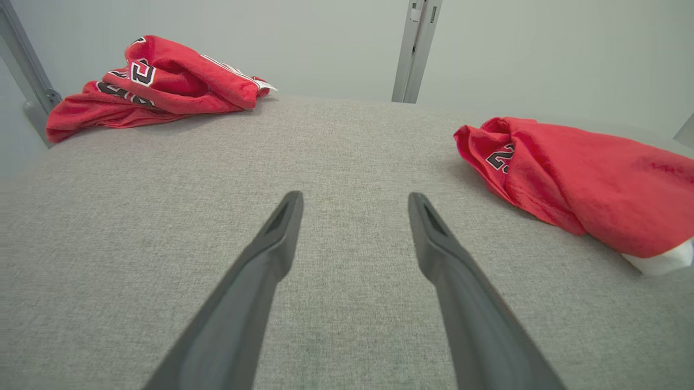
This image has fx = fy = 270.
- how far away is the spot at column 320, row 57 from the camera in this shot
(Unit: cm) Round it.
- 69 cm
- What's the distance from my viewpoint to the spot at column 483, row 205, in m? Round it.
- 0.25 m
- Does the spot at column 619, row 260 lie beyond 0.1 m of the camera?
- yep
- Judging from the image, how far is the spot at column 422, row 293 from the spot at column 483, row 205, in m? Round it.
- 0.11 m
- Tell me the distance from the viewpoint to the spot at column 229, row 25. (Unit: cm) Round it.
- 64 cm
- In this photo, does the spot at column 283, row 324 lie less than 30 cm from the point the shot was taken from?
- yep
